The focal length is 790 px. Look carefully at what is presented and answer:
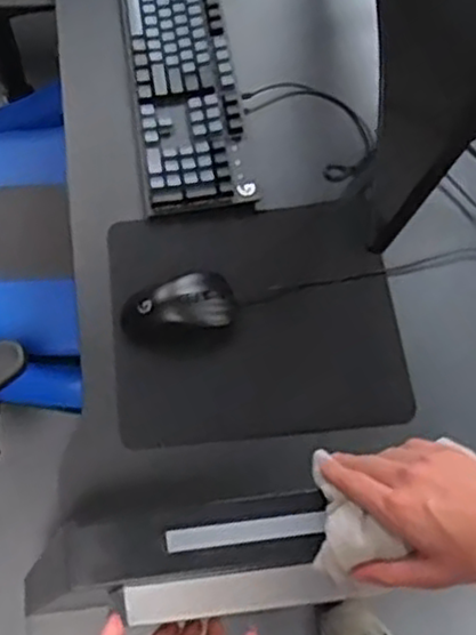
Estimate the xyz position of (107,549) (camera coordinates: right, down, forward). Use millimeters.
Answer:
(-100, 174, 619)

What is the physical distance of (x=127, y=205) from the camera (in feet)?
2.83

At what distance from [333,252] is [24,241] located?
0.44 m

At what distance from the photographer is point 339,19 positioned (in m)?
1.01

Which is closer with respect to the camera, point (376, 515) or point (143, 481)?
point (376, 515)

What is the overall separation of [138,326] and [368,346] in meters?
0.24

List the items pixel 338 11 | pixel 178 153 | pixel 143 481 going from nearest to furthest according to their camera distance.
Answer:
pixel 143 481 < pixel 178 153 < pixel 338 11

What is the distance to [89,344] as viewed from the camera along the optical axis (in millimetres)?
835

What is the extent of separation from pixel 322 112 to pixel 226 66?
133 mm

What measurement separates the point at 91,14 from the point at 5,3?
15.6 cm

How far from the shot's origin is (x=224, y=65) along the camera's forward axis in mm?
908

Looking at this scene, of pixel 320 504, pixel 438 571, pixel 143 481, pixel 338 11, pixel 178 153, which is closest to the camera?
pixel 438 571

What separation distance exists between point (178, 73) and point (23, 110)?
40.7 cm

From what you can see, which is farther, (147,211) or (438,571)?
(147,211)

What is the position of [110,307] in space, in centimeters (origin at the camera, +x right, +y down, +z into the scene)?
(-13.7, -1.1, 84.1)

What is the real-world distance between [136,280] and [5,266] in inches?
10.86

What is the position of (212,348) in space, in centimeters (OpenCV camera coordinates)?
(-2.7, 3.1, 82.7)

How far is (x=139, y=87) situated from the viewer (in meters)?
0.90

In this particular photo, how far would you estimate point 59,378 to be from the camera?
1.01 metres

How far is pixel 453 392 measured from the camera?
0.93 m

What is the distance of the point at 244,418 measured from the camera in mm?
806

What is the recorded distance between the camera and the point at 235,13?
3.582 ft

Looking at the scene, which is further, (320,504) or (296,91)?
(296,91)
